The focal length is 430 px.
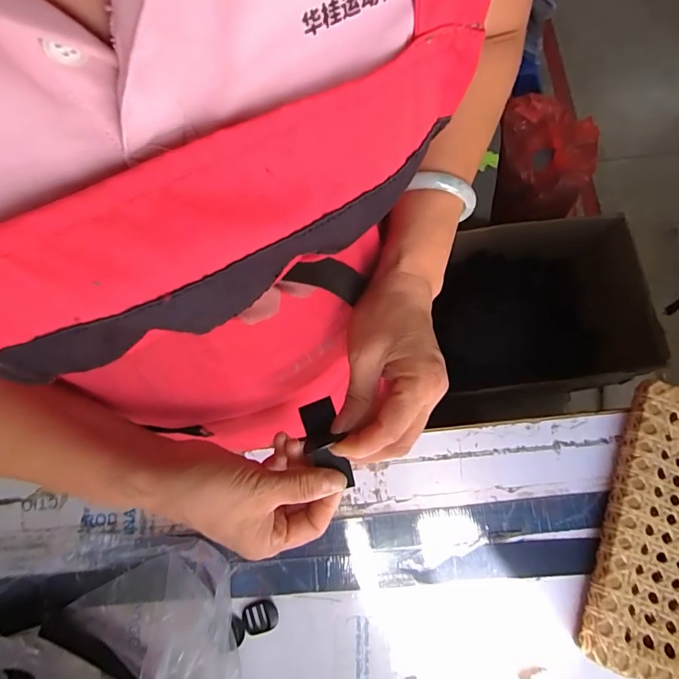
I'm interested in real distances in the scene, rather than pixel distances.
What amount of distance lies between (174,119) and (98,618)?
0.542 meters

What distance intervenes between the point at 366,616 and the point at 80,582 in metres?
0.322

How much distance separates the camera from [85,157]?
0.497ft

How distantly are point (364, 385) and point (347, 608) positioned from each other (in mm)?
333

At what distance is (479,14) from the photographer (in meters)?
0.178

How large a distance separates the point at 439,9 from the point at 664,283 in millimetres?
1548

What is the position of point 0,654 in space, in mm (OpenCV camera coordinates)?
(-352, 327, 446)

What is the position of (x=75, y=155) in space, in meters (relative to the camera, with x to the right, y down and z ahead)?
(-0.092, -0.064, 0.149)

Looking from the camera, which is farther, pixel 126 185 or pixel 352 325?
pixel 352 325

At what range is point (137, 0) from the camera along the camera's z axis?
112 millimetres

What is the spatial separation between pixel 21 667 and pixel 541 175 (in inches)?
50.93

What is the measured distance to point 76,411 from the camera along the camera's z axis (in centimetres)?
29.4

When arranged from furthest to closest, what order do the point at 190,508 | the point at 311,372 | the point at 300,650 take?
the point at 300,650 > the point at 311,372 > the point at 190,508

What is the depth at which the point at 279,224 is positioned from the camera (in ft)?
0.612

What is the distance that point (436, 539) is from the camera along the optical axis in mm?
493

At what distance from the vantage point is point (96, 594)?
481mm

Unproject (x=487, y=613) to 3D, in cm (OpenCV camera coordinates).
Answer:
(16.5, 30.5, 47.9)

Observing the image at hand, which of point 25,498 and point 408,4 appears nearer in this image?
point 408,4

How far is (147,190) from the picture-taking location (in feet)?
0.514

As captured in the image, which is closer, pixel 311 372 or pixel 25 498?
pixel 311 372

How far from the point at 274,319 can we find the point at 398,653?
42.5cm

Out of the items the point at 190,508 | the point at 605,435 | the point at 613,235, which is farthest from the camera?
the point at 613,235

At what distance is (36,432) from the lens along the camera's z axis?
282mm
